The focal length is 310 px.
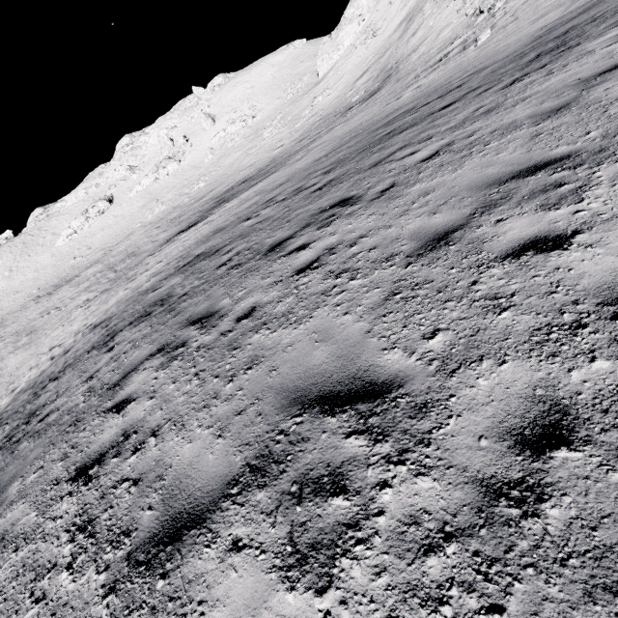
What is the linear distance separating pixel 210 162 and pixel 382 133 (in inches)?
1835

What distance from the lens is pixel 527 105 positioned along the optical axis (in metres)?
6.47

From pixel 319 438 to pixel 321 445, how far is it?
0.21ft

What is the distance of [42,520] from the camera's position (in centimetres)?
351

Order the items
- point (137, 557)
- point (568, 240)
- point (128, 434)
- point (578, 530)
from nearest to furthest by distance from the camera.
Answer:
point (578, 530), point (137, 557), point (568, 240), point (128, 434)

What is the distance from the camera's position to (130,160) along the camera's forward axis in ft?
214

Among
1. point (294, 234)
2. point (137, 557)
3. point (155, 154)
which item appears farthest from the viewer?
point (155, 154)

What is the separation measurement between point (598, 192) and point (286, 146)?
37.2m

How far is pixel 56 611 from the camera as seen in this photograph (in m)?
2.45

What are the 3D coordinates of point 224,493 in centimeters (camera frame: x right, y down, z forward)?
(-68, 149, 248)

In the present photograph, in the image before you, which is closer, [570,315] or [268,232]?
[570,315]

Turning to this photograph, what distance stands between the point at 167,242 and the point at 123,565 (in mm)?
26358

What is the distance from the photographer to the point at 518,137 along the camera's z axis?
17.6 feet

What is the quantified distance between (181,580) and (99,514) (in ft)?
5.15

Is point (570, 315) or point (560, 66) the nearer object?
point (570, 315)

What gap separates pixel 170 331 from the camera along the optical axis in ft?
20.9

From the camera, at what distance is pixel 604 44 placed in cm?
712

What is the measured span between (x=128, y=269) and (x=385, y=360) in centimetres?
2936

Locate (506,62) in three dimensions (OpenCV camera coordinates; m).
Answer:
(7.15, -8.93, 11.19)

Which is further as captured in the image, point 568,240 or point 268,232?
point 268,232

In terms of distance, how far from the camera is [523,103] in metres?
6.68

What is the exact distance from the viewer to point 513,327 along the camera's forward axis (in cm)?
243

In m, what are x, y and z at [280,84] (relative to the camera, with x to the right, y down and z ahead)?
(-4.92, -38.78, 53.38)
